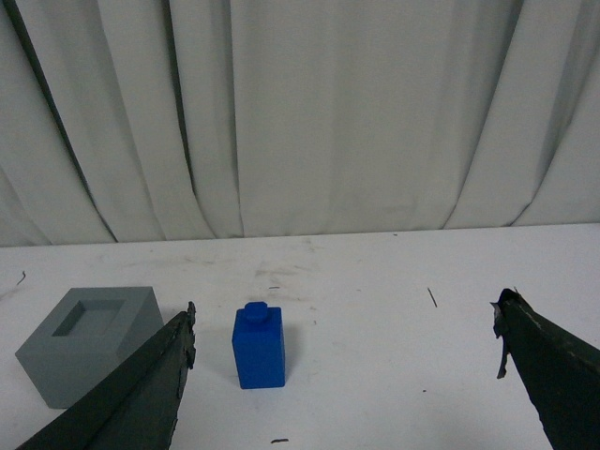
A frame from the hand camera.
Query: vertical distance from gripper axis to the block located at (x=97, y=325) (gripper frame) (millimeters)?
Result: down: 197 millimeters
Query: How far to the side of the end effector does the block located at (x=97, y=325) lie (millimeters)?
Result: left: 210 millimeters
